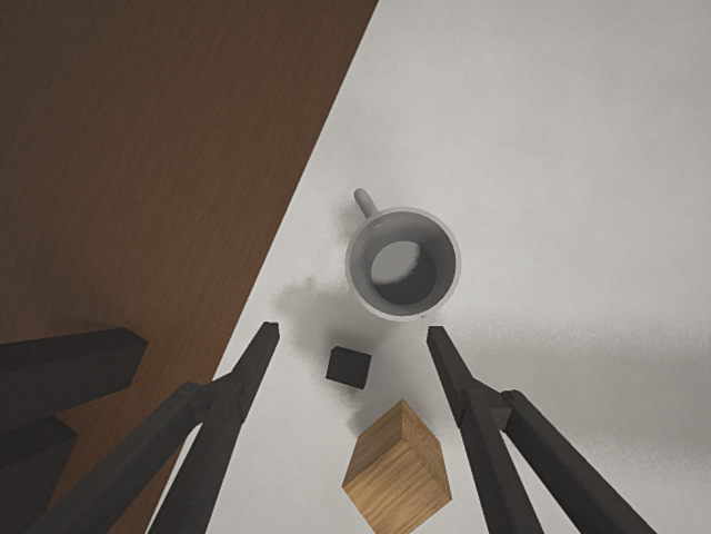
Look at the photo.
Question: From this vantage point, how far off is the mug located at x=401, y=261? No need to be exact.
Answer: 26 centimetres

Question: Does the gap between the lens and the point at x=154, y=181 exceed 90 centimetres? Write 1 for yes and 0 for no.
Answer: 1

Question: Of the two, the point at x=216, y=9 and the block located at x=348, y=367, which is closest to the camera?
Answer: The block located at x=348, y=367

Question: Distance of the point at x=431, y=423 from the lens? No need to be exact.
Answer: 24 centimetres

Question: In terms of distance from the camera, by what margin does the point at x=202, y=209 exceed the point at x=442, y=92? No need to be exact.
Answer: 113 centimetres

Question: From where this photo was taken, how far away is the point at x=604, y=109? No need to be exact.
Answer: 24 centimetres

Question: what depth is the point at x=550, y=395 at
No need to be exact.
Answer: 23 centimetres

